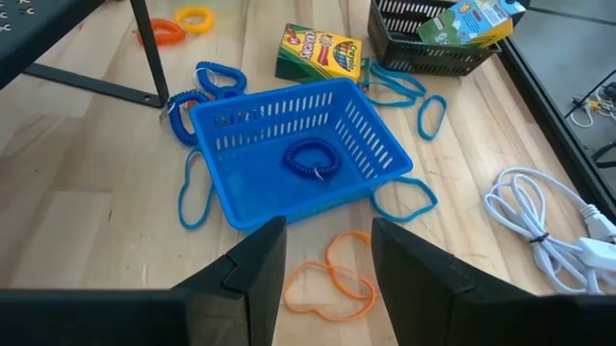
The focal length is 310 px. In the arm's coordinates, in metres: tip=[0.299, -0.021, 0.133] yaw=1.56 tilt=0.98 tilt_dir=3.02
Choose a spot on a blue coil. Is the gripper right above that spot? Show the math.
Blue coil: pixel (321, 171)
Where the gripper would land: (286, 314)
Error right in the picture ≈ 0.028 m
Error up in the picture ≈ 0.124 m
Picture right, in the arm's axes = (cos(yaw), sin(yaw)) = (cos(1.56), sin(1.56)) = (0.011, 1.000)
Picture up, in the arm's axes = (-sin(yaw), cos(yaw)) = (-1.000, 0.011)
Move = error right × picture right + error up × picture up = 0.028 × (0.011, 1.000) + 0.124 × (-1.000, 0.011) = (-0.124, 0.029) m
Goal = tip + move = (0.299, -0.021) + (-0.124, 0.029) = (0.175, 0.008) m
Length of the move = √((-0.124)² + 0.029²) = 0.127 m
Lined up (within 0.02 m)? 0.127 ≥ 0.02, so no
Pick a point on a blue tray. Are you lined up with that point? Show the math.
Blue tray: pixel (248, 125)
Where the gripper would land: (286, 314)
Error right in the picture ≈ -0.044 m
Error up in the picture ≈ 0.153 m
Picture right, in the arm's axes = (cos(yaw), sin(yaw)) = (cos(1.56), sin(1.56)) = (0.011, 1.000)
Picture up, in the arm's axes = (-sin(yaw), cos(yaw)) = (-1.000, 0.011)
Move = error right × picture right + error up × picture up = -0.044 × (0.011, 1.000) + 0.153 × (-1.000, 0.011) = (-0.153, -0.042) m
Goal = tip + move = (0.299, -0.021) + (-0.153, -0.042) = (0.146, -0.063) m
Length of the move = √((-0.153)² + (-0.042)²) = 0.159 m
Lined up (within 0.02 m)? 0.159 ≥ 0.02, so no
